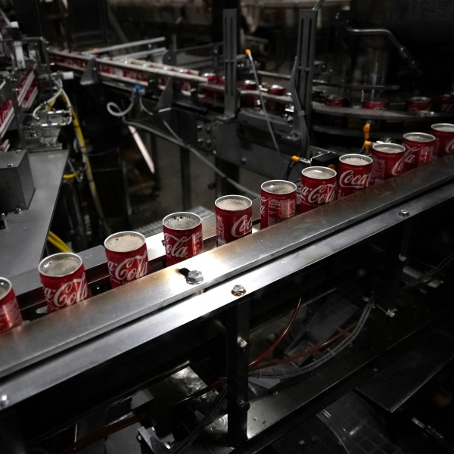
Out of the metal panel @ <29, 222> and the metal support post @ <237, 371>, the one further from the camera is the metal panel.
